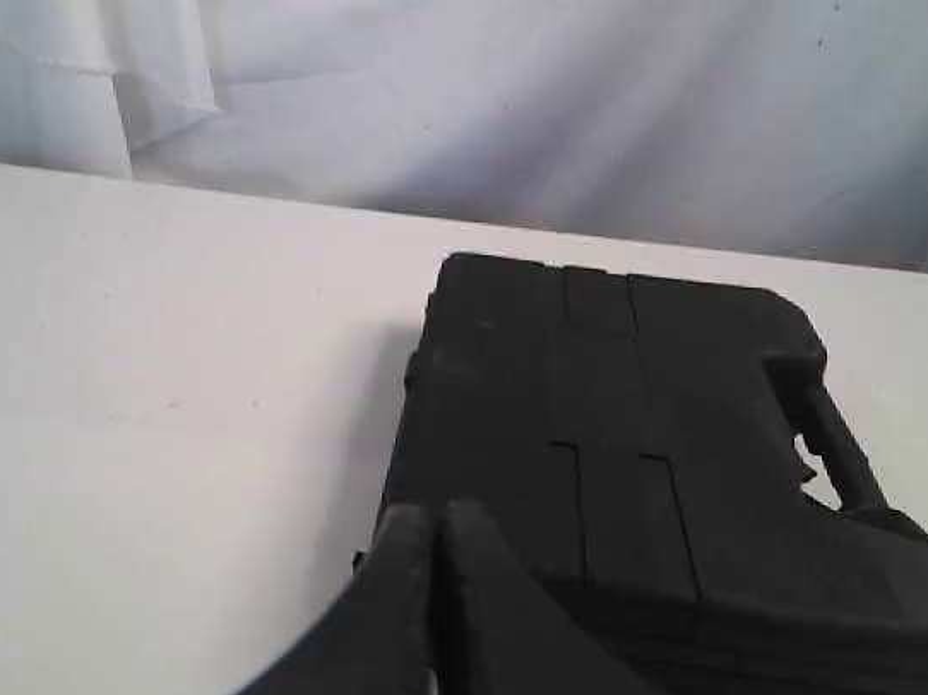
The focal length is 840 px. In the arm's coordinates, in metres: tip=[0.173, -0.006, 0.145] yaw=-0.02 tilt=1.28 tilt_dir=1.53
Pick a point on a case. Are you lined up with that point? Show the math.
Case: pixel (673, 478)
Going straight down, the gripper lands: below the image
Offset right in the image ≈ 0.103 m
Offset up in the image ≈ 0.158 m
Image right, in the arm's axes = (cos(yaw), sin(yaw)) = (cos(-0.02), sin(-0.02)) = (1.000, -0.020)
Image up, in the arm's axes = (-sin(yaw), cos(yaw)) = (0.020, 1.000)
Move = offset right × image right + offset up × image up = 0.103 × (1.000, -0.020) + 0.158 × (0.020, 1.000) = (0.106, 0.156) m
Goal = tip + move = (0.173, -0.006) + (0.106, 0.156) = (0.279, 0.150) m
Length of the move = √(0.106² + 0.156²) = 0.189 m
Lined up (within 0.02 m)? 0.189 ≥ 0.02, so no
